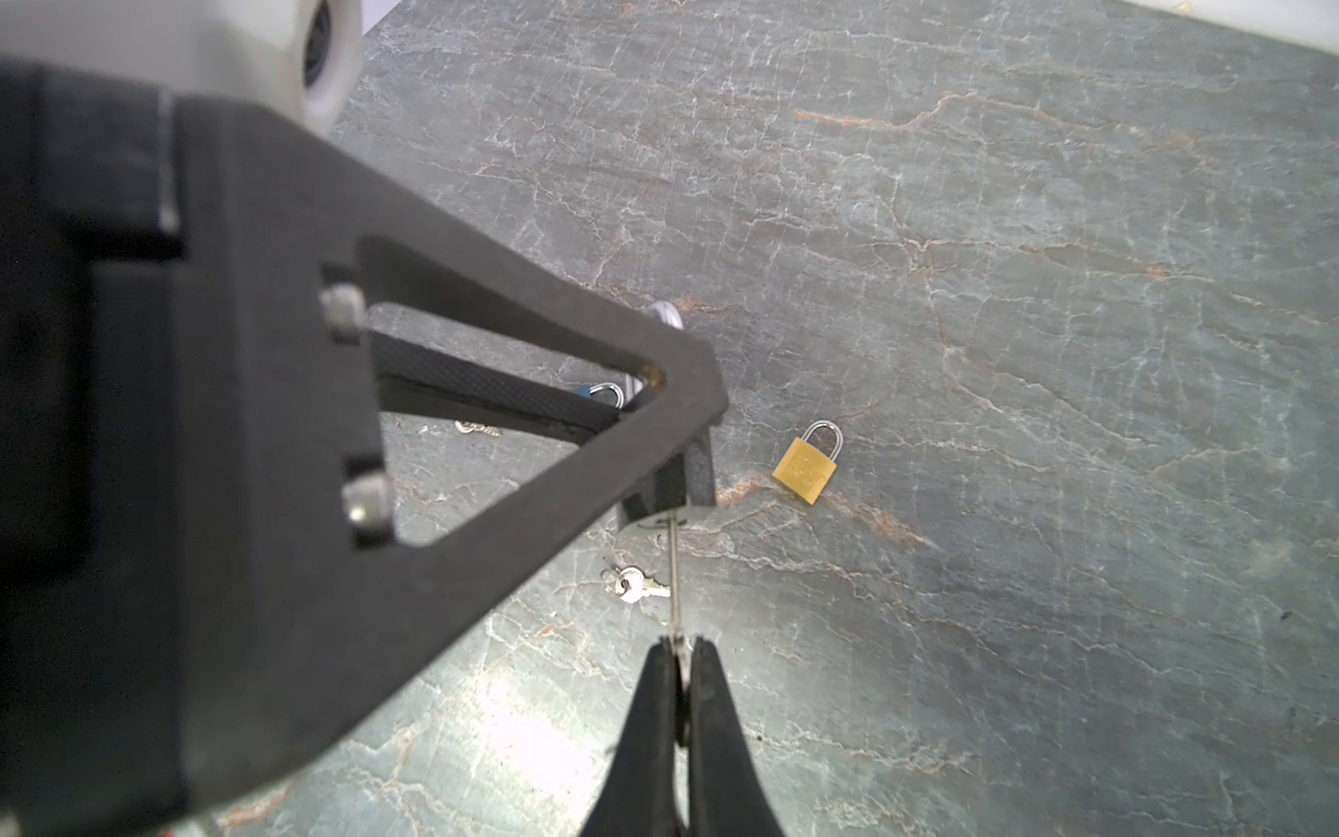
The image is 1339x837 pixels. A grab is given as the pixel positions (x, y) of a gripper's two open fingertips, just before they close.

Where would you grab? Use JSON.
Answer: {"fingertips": [[755, 423], [856, 528]]}

